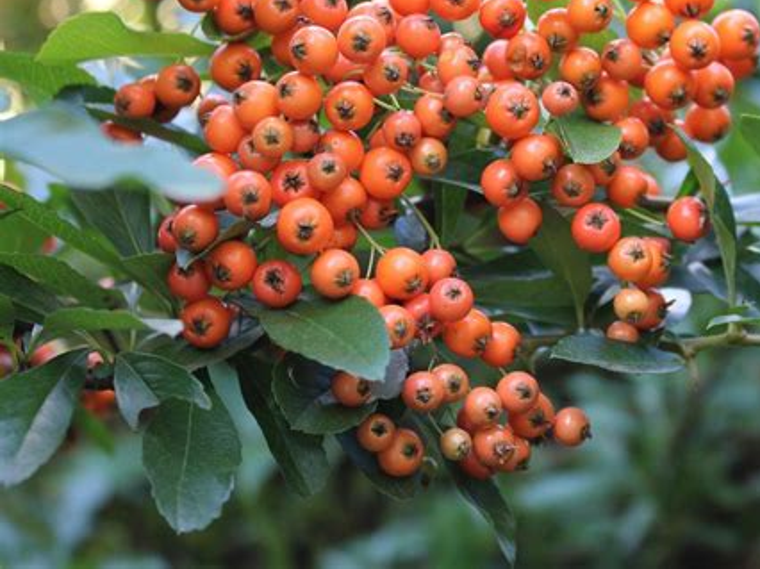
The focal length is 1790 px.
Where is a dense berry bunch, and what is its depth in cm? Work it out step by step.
Pixel: (396, 129)
Edges: (161, 225), (750, 65)
Apparent size = sqrt((750 - 161)**2 + (225 - 65)**2) = 610 px
Real size ~ 8.4 cm
Depth = focal length * real size / apparent size = 1790 * 8.4 / 610 = 24.6 cm
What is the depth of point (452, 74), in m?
0.24
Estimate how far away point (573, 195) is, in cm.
24.6
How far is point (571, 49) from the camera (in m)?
0.25
